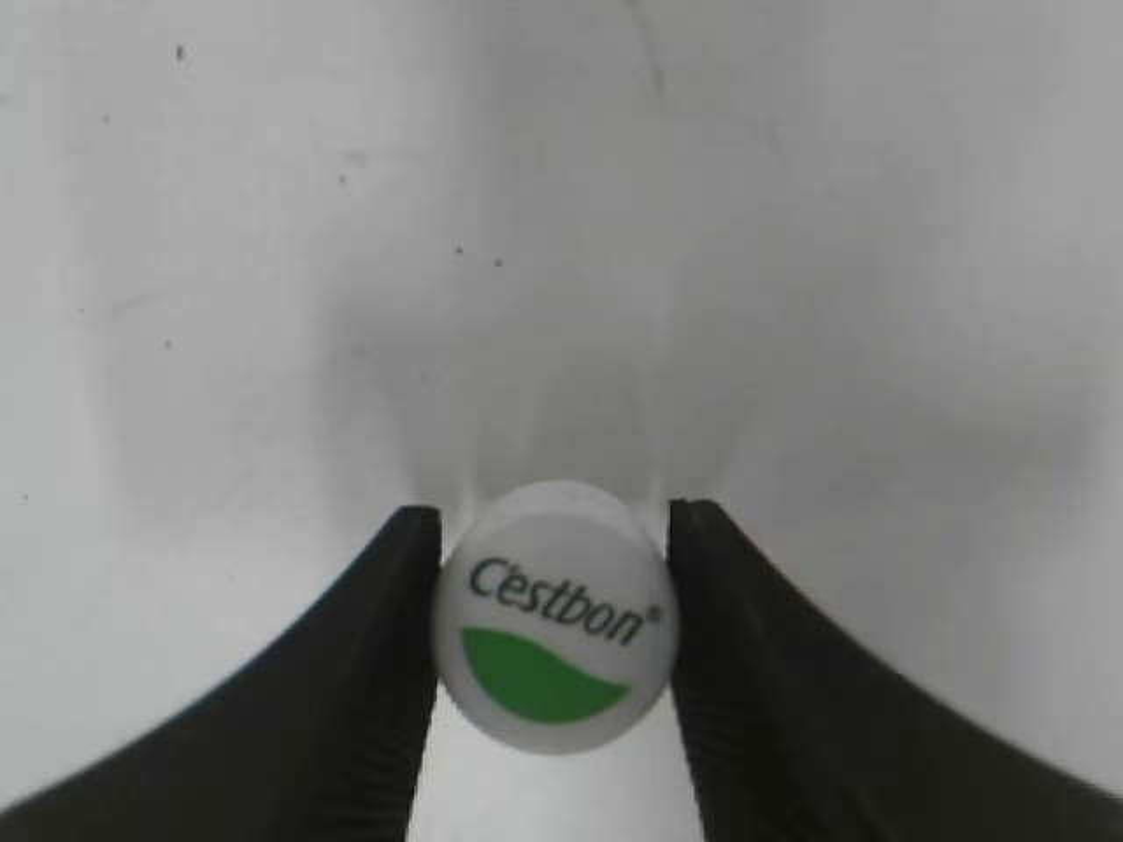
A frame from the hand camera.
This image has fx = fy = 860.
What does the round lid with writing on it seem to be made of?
It looks like it is made of plastic.
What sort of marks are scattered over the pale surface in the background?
It has small dark specks and a few faint smudges on it.
Please work out how wide the white cap at (553, 618) is. Reply in plain English.
The physical width of the white cap at (553, 618) comes out to 1.2 inches.
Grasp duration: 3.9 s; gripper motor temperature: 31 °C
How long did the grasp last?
The grasp lasted 3.9 seconds.
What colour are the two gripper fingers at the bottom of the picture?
Black
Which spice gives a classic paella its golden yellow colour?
Saffron
